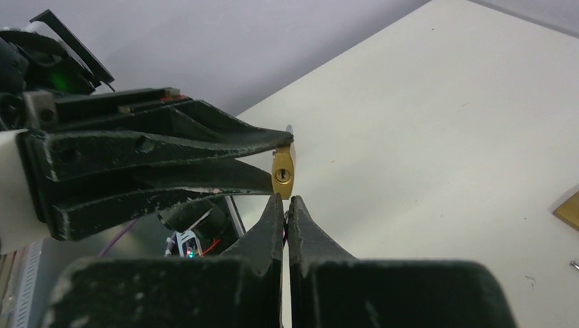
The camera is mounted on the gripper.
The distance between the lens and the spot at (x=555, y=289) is 0.360 m.
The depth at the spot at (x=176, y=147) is 0.163 m.
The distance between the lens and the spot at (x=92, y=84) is 0.265 m.
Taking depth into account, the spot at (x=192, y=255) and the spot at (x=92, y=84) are 0.375 m apart.
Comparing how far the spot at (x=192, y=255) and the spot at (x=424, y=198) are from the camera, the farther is the spot at (x=192, y=255).
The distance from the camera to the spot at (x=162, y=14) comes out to 0.606 m.
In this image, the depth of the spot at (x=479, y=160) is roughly 0.487 m.
